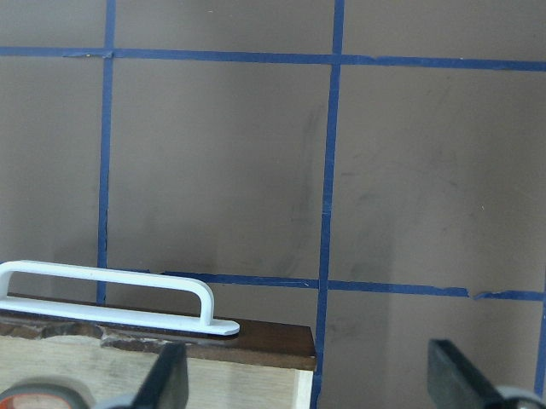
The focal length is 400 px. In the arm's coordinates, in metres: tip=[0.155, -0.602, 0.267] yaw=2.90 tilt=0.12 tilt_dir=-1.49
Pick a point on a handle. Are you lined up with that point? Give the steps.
Handle: at (206, 324)
Going straight down, the gripper lands at: (297, 260)
Error right in the picture ≈ -0.067 m
Error up in the picture ≈ -0.025 m
Picture right, in the arm's axes = (cos(yaw), sin(yaw)) = (cos(2.90), sin(2.90)) = (-0.971, 0.239)
Picture up, in the arm's axes = (-sin(yaw), cos(yaw)) = (-0.239, -0.971)
Move = error right × picture right + error up × picture up = -0.067 × (-0.971, 0.239) + (-0.025) × (-0.239, -0.971) = (0.071, 0.008) m
Goal = tip + move = (0.155, -0.602) + (0.071, 0.008) = (0.226, -0.594) m
Distance to move = √(0.071² + 0.008²) = 0.071 m
Lined up (within 0.02 m)? 0.071 ≥ 0.02, so no
